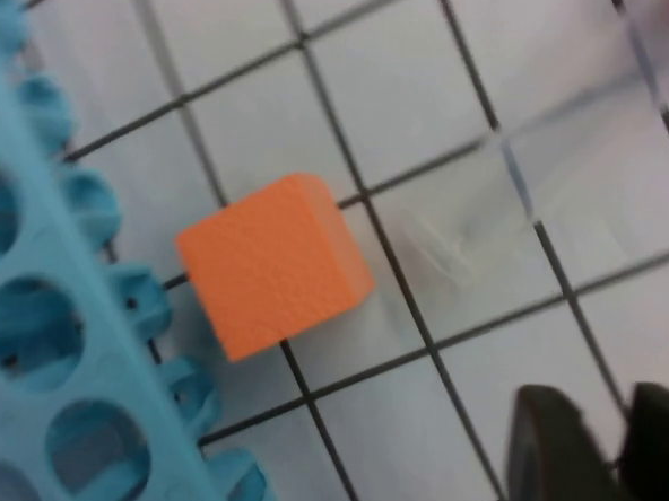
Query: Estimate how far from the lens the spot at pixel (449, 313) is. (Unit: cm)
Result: about 18.8cm
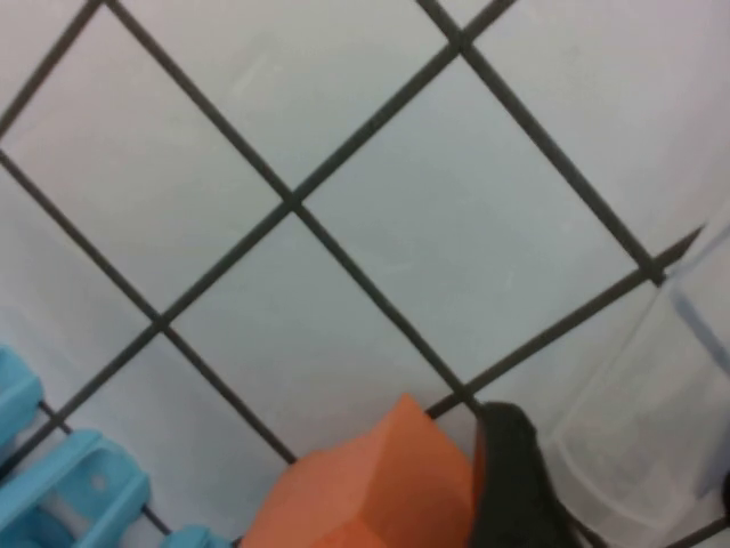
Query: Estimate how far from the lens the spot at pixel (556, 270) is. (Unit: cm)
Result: about 11.1cm
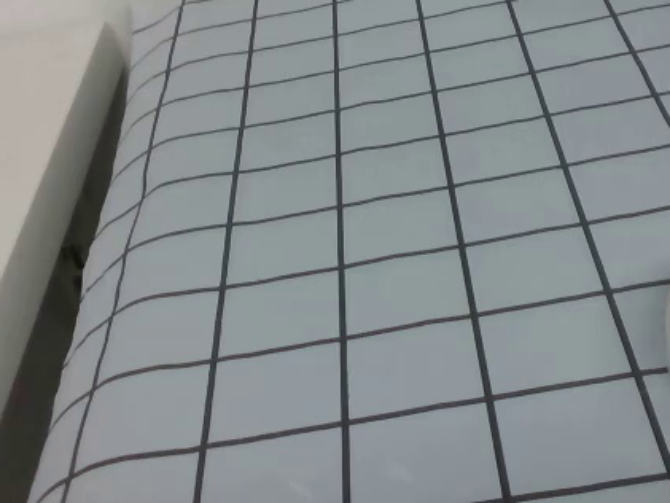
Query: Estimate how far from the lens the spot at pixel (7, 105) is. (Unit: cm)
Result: about 54.2cm
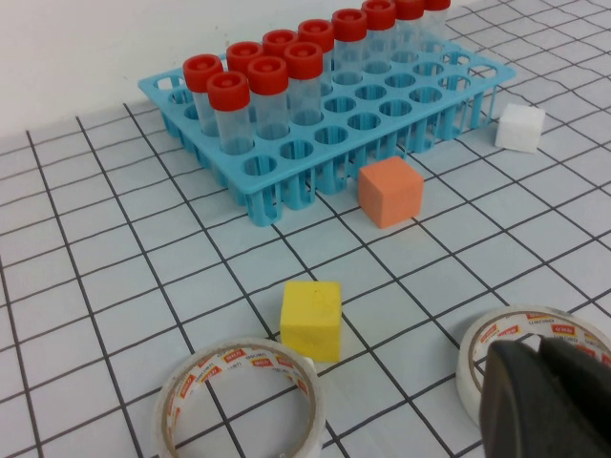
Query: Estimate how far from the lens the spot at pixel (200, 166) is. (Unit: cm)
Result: about 50.3cm
